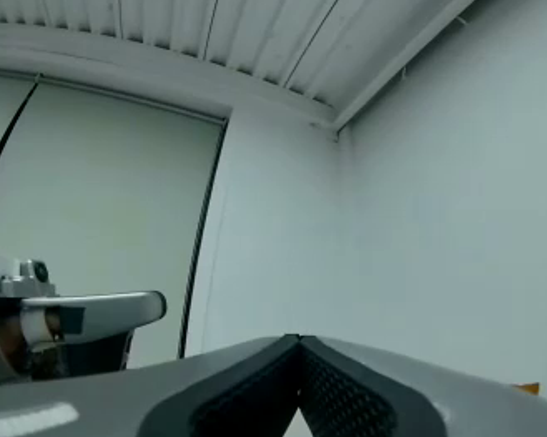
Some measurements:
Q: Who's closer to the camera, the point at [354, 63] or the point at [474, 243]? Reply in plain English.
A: It's the point at [474, 243].
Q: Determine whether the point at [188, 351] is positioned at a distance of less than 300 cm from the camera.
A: Yes
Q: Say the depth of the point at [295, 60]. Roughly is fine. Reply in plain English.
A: 166 cm from the camera.
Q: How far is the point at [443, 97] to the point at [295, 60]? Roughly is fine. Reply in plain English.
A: I get 106 cm.
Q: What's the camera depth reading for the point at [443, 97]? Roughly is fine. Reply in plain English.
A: I'd say 116 cm.
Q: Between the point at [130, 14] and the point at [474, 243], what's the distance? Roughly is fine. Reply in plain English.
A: roughly 248 cm
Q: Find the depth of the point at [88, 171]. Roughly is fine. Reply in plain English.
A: Estimated at 154 cm.
